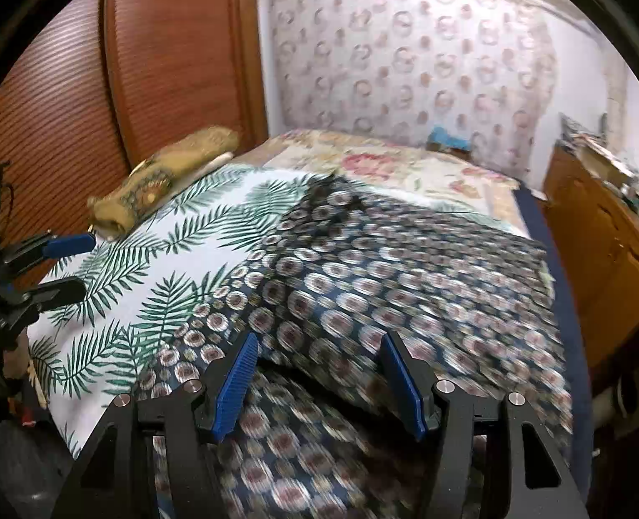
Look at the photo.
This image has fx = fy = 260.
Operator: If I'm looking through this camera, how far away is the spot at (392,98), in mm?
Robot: 1687
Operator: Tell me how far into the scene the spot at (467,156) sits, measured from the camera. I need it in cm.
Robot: 166.2
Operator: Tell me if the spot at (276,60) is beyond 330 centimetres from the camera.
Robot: no
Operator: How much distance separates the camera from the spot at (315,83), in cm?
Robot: 182.7
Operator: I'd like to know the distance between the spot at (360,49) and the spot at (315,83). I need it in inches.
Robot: 19.4
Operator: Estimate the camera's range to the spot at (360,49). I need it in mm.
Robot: 1506
